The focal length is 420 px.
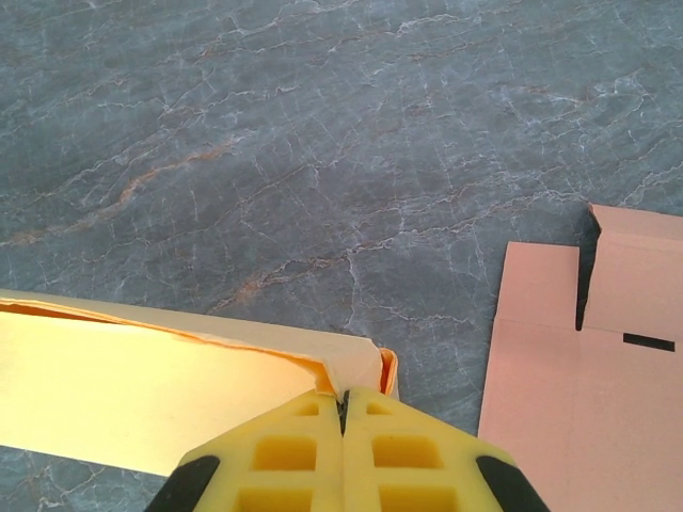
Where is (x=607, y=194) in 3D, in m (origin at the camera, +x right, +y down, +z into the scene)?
(0.144, -0.032, 0.228)

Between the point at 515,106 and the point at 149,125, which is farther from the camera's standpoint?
the point at 149,125

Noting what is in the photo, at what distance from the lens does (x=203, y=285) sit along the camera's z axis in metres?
0.245

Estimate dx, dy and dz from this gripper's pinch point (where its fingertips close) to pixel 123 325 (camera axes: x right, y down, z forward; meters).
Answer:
(-0.064, -0.014, 0.025)

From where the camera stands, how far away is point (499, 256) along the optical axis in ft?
0.739

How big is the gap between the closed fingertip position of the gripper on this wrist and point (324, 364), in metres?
0.012

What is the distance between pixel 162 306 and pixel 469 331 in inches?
6.86

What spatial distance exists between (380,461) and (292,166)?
0.717ft

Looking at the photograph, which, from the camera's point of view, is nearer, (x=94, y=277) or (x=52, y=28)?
(x=94, y=277)

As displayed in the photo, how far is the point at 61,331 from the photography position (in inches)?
4.83

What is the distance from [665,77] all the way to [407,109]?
0.153 metres

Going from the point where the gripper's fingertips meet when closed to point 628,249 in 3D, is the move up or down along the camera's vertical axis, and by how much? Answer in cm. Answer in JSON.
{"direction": "up", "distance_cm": 3.7}

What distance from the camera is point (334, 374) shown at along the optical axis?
9.6 centimetres

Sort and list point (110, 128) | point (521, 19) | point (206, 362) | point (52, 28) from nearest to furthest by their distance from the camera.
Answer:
point (206, 362) < point (521, 19) < point (110, 128) < point (52, 28)

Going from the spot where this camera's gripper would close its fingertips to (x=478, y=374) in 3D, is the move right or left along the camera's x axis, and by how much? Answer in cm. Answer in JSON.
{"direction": "right", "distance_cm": 6.6}

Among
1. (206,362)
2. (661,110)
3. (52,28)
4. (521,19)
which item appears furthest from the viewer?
(52,28)

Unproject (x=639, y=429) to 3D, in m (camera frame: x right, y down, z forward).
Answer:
(0.127, 0.076, 0.179)

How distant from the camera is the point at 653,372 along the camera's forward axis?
181mm

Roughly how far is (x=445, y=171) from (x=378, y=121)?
0.055 metres

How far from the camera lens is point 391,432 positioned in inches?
2.77

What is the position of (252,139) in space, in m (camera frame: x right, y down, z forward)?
(-0.062, -0.075, 0.275)

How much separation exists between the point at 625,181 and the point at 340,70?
0.187 meters

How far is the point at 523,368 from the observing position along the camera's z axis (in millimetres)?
197

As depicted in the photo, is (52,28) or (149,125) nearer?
(149,125)

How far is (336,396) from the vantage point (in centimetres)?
8.7

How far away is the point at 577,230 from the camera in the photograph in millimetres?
224

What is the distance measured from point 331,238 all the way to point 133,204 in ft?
0.445
